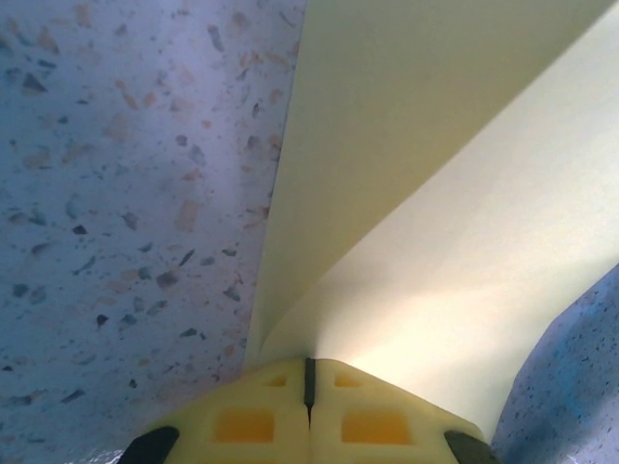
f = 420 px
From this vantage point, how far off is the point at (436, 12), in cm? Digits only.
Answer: 7.8
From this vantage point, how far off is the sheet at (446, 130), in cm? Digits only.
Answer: 8.9
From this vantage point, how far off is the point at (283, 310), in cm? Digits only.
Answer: 8.5
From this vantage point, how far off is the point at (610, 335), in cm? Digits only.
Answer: 17.9
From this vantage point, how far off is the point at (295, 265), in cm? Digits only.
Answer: 8.3
